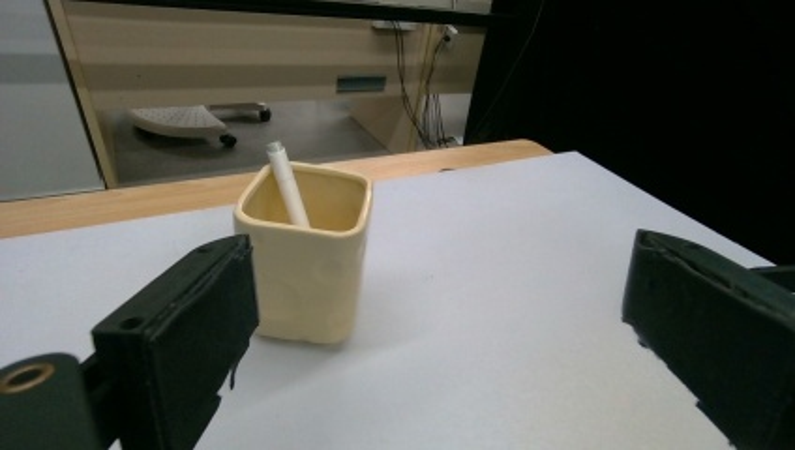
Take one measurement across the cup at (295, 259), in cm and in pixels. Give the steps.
Actual span ≈ 12.7 cm
Edge pixels: (284, 337), (309, 165)
Span in the image = √((309 − 284)² + (337 − 165)²) = 174 px
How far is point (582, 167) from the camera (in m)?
0.66
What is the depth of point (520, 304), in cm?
38.0
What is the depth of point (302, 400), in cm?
27.2
